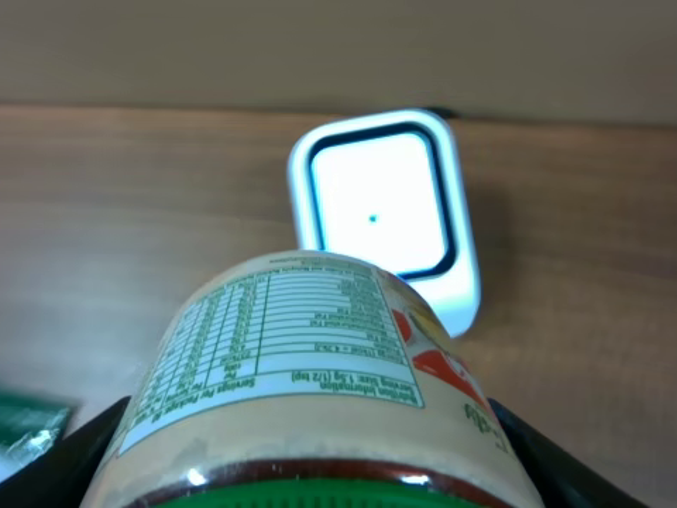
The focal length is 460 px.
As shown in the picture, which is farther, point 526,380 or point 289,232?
point 289,232

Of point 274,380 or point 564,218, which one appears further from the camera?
point 564,218

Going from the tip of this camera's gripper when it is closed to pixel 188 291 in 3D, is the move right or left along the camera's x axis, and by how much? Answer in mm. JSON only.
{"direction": "left", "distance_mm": 103}

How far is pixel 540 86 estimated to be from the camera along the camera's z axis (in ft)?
1.049

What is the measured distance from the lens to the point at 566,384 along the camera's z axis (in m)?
0.284

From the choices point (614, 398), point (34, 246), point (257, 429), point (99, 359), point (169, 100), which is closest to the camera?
point (257, 429)

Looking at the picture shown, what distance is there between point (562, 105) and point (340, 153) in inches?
7.27

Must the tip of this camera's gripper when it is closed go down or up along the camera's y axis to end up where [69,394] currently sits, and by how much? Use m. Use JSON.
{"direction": "down", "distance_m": 0.062}

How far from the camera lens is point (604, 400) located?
0.279 metres

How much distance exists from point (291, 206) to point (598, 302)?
0.710 feet

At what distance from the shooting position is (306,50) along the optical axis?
31.0 cm

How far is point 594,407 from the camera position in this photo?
0.912 feet

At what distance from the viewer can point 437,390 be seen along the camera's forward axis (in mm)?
68

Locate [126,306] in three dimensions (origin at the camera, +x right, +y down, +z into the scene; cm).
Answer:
(-15.5, 3.9, 32.3)

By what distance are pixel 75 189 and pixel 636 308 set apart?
1.379 feet

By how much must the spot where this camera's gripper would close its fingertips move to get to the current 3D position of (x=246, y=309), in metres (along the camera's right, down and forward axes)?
(-0.010, -0.025, -0.014)

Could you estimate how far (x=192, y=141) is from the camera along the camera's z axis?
1.225 feet

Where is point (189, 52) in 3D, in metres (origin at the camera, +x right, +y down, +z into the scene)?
(-0.108, -0.146, 0.324)

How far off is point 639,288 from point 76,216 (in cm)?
41.0

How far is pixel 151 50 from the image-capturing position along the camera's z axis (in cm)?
32.5

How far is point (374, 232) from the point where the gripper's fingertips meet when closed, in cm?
16.5

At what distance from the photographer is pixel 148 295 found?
325 millimetres

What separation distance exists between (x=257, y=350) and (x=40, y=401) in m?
0.313

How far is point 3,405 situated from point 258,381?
1.086ft

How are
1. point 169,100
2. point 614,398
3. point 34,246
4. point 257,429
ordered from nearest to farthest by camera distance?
point 257,429 < point 614,398 < point 34,246 < point 169,100

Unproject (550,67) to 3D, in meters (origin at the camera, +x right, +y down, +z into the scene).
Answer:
(0.137, -0.121, 0.302)

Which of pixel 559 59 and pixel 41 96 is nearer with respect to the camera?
pixel 559 59
